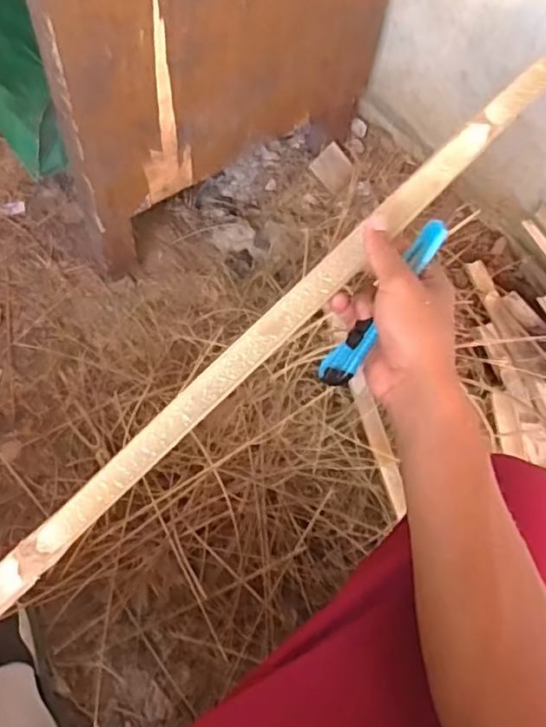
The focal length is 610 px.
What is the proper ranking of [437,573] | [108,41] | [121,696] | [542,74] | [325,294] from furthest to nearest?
[121,696]
[108,41]
[542,74]
[325,294]
[437,573]

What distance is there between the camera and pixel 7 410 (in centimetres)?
87.9

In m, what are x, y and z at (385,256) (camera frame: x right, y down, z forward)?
(0.075, -0.072, 0.427)

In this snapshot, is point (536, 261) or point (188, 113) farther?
point (536, 261)

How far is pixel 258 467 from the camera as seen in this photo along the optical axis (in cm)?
78.9

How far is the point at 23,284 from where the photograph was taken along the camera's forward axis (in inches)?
38.60

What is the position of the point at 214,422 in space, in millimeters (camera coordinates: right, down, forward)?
(-78, 78, 796)

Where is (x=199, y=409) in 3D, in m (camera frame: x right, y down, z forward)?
(-0.052, 0.033, 0.417)

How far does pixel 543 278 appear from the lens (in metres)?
0.91

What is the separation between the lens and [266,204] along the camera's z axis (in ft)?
3.51

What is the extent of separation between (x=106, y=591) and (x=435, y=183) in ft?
2.07

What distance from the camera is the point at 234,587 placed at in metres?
0.76

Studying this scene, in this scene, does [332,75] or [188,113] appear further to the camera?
[332,75]

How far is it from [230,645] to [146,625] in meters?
0.11

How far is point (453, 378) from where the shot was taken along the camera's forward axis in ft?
1.33

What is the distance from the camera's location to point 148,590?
79.1cm

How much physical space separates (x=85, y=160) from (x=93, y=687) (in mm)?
658

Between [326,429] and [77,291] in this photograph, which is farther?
[77,291]

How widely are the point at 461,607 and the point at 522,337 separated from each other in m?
0.59

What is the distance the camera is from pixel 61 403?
86.9 centimetres

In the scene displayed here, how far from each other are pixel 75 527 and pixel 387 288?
10.16 inches

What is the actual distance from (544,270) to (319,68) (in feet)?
1.42

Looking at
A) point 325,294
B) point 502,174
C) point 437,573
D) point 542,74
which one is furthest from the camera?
point 502,174
